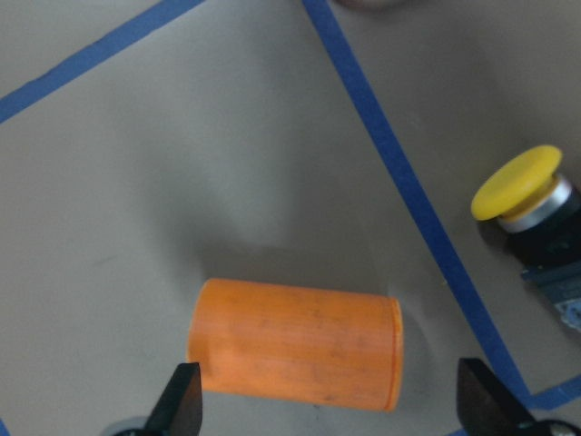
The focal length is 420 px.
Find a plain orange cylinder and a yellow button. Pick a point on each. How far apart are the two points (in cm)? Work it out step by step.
Plain orange cylinder: pixel (323, 347), depth ≈ 15.7 cm
Yellow button: pixel (517, 182), depth ≈ 15.5 cm
Offset across the image ≈ 9.4 cm
Depth offset = 15.7 - 15.5 = 0.2 cm
Total distance = √(offset across the image² + depth offset²) = √(9.4² + 0.2²) = 9.4 cm
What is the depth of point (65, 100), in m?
0.198
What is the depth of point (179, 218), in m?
0.200
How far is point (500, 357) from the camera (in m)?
0.196
